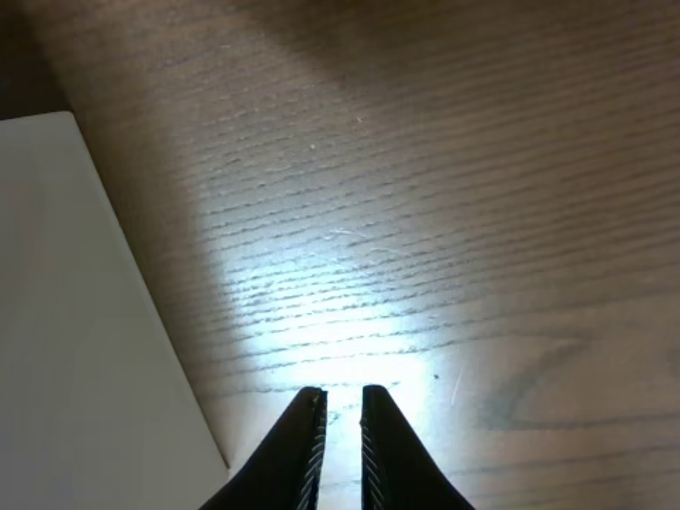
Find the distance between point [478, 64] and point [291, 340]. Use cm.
13.6 centimetres
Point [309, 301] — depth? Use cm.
20.0 centimetres
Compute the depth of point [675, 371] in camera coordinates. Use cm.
21.2 centimetres
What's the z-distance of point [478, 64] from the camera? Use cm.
16.4 centimetres
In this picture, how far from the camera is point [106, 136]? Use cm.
17.4 centimetres
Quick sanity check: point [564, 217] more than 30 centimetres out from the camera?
No
